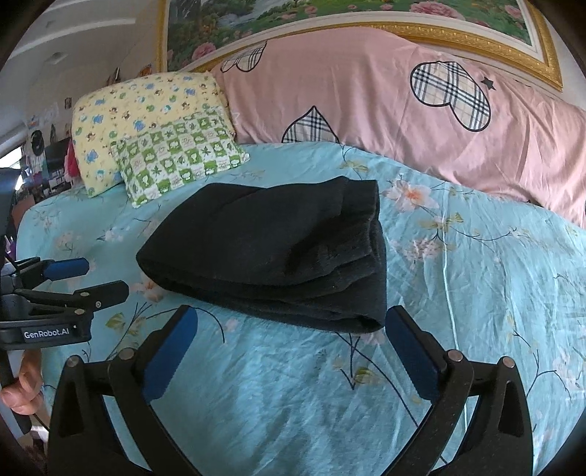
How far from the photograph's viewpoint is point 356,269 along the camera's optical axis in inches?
6.04

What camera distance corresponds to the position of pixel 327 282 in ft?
0.516

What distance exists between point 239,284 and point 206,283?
0.100ft

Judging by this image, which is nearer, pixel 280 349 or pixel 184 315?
pixel 184 315

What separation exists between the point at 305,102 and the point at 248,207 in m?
0.444

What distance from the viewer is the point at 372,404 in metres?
0.108

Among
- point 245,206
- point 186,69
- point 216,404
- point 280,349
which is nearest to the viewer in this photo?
point 216,404

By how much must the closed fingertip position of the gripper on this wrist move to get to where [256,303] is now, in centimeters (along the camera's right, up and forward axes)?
(-2.9, -1.6, 5.2)

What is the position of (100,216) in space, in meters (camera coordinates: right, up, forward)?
(-0.448, 0.056, 0.388)

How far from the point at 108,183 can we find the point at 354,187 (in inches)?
25.04

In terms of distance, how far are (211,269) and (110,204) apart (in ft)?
1.622

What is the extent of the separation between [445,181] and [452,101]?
19.0 cm

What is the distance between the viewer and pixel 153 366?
6.1cm

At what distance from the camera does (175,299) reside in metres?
0.204

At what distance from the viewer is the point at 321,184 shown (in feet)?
0.667

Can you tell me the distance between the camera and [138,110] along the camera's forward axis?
0.458 metres

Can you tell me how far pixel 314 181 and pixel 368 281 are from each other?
320mm

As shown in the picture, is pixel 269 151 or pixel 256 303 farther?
pixel 269 151

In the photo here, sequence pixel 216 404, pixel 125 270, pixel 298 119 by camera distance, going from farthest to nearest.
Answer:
pixel 298 119 > pixel 125 270 > pixel 216 404

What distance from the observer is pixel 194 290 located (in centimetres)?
19.8

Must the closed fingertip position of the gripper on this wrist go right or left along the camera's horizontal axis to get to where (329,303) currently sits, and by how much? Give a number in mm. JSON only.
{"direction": "right", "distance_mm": 28}

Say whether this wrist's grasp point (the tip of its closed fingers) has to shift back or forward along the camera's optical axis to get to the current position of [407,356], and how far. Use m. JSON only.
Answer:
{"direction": "back", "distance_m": 0.051}

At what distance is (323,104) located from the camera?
0.479m

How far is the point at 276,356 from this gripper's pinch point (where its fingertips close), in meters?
0.060

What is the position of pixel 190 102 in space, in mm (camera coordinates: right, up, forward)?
(-310, 428, 551)

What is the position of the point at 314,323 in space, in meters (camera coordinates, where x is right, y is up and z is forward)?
(0.020, -0.069, 0.177)

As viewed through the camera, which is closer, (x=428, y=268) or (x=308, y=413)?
(x=308, y=413)
